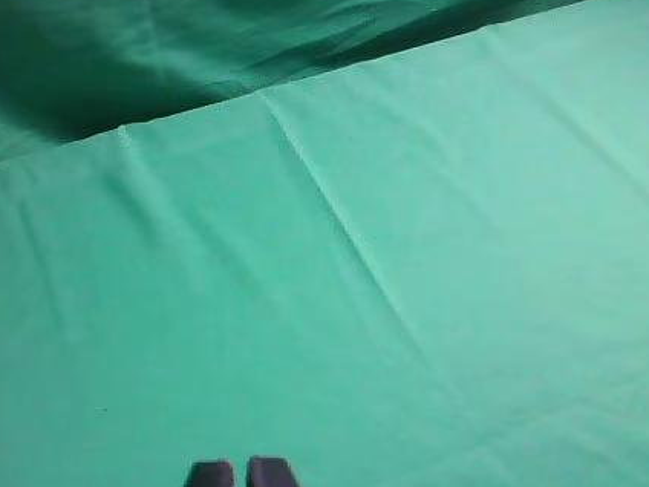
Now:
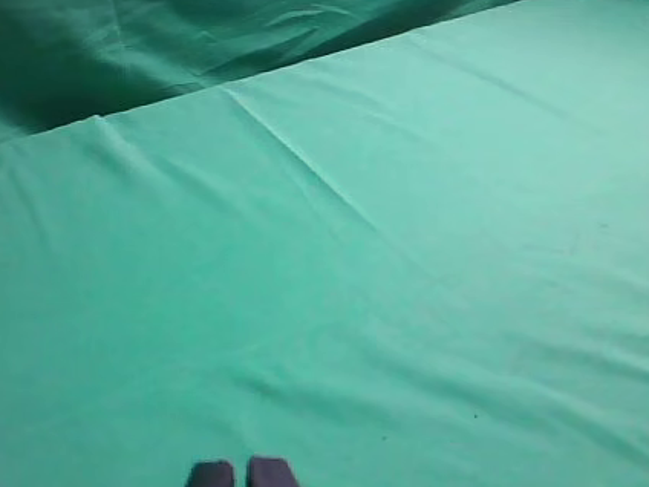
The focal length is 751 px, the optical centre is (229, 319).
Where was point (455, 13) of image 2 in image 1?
[538, 0]
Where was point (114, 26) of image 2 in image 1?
[146, 24]
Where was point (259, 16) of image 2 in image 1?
[315, 5]
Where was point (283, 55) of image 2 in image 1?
[339, 46]
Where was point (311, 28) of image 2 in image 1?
[373, 17]
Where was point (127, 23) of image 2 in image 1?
[163, 19]
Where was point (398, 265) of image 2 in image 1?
[446, 414]
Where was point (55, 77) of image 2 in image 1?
[76, 79]
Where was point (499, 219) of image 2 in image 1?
[561, 356]
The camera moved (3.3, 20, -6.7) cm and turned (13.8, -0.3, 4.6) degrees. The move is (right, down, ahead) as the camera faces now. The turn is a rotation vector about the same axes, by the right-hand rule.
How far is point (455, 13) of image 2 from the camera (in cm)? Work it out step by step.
Match in image 1: (538, 0)
Lens distortion: small
Without the rotation = (538, 0) rotated by (-13.8, 0.3, -4.6) degrees = (503, 175)
Shift in y = 175 − 13 = 162 px
Pixels from centre = 175 − 319 = -144 px
Depth = (focal length × move down − pixels from centre × move ahead) ÷ shift = (751 × 20 − (-144) × (-6.7)) ÷ 162 = (15020 − 964.8) ÷ 162 = 14055.2 ÷ 162 = 86.8 cm
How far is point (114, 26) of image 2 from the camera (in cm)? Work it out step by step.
Match in image 1: (146, 24)
Lens distortion: small
Without the rotation = (146, 24) rotated by (-13.8, 0.3, -4.6) degrees = (140, 225)
Shift in y = 225 − 26 = 199 px
Pixels from centre = 225 − 319 = -94 px
Depth = (focal length × move down − pixels from centre × move ahead) ÷ shift = (751 × 20 − (-94) × (-6.7)) ÷ 199 = (15020 − 629.8) ÷ 199 = 14390.2 ÷ 199 = 72.3 cm
